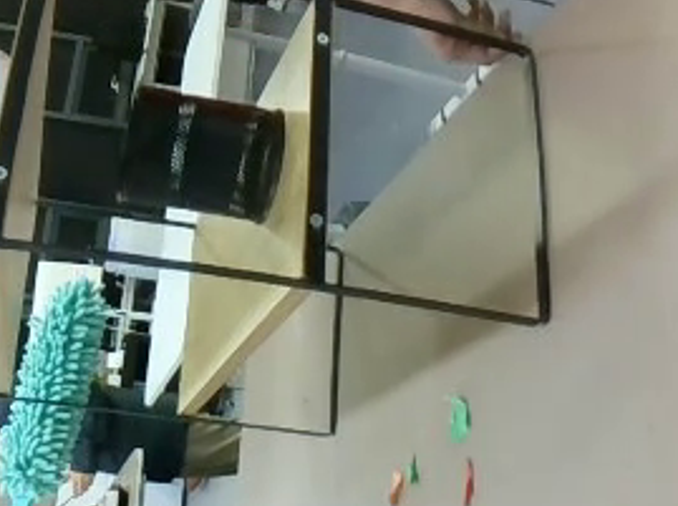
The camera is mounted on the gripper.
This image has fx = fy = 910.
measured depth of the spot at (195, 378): 31.0 in.
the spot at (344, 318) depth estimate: 36.9 in.
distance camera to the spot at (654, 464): 16.9 in.
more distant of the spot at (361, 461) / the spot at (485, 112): The spot at (361, 461).
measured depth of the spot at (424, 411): 27.7 in.
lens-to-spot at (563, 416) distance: 20.4 in.
